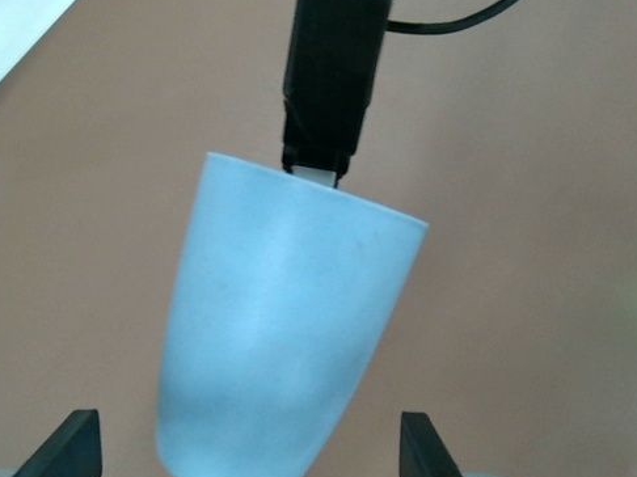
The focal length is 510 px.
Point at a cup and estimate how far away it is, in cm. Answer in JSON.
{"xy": [294, 265], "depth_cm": 15.2}
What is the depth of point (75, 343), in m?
0.61
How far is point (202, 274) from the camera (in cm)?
16.5
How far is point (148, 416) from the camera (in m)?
0.60
